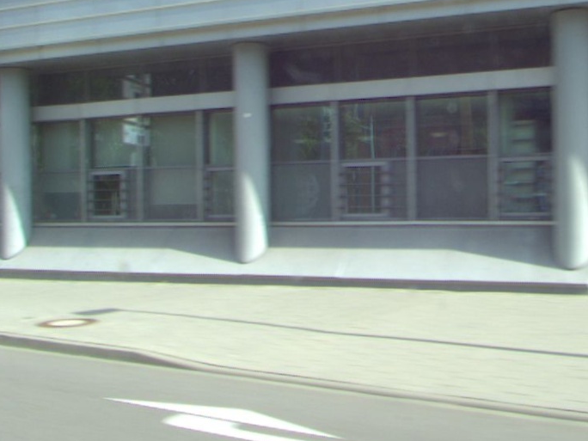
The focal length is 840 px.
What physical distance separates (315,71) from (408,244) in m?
3.74

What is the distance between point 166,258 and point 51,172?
4.19 metres

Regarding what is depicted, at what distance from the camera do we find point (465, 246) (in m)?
13.9

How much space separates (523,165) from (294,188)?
171 inches

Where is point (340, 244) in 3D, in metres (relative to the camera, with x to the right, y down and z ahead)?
(0.87, 0.42, 15.09)

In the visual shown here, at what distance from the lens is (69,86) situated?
62.3ft

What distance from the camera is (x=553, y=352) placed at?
28.2ft

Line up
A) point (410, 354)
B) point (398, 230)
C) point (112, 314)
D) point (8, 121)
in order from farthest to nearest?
point (8, 121) → point (398, 230) → point (112, 314) → point (410, 354)

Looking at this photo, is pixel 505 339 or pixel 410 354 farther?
pixel 505 339

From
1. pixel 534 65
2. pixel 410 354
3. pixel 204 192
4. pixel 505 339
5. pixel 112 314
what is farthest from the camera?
pixel 204 192

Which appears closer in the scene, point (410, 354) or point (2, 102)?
point (410, 354)

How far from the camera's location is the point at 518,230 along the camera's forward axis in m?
13.7

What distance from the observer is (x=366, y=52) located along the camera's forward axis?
15.4m

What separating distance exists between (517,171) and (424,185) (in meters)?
1.68

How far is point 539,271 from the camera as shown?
12972 millimetres

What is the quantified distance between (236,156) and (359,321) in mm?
7671

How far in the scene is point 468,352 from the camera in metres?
8.74

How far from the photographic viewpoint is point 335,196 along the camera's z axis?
15559mm

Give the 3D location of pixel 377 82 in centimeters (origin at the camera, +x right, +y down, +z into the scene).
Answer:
(151, -237, 1502)

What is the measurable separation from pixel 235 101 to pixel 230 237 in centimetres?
254

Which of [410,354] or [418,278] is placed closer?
[410,354]

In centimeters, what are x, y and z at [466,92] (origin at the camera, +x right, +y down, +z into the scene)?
(296, -211, 1422)

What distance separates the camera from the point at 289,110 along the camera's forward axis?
1685 centimetres
